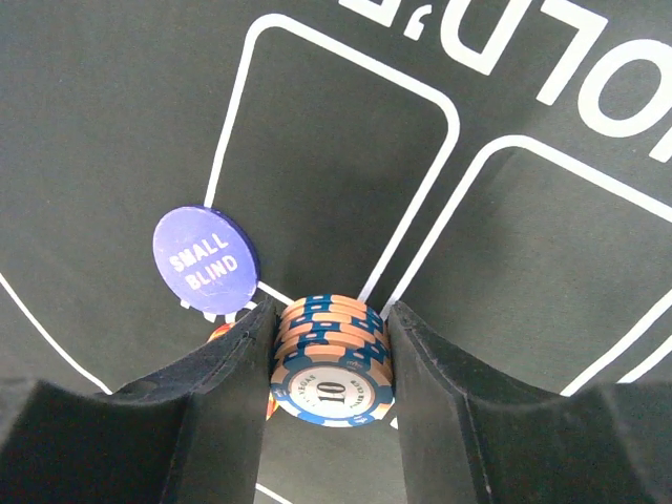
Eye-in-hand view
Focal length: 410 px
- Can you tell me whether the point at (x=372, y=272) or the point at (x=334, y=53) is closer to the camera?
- The point at (x=334, y=53).
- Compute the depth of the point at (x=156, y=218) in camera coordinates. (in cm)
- 16.8 cm.
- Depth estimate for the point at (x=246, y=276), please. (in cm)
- 16.1 cm.
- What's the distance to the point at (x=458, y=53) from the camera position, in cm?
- 11.0 cm.
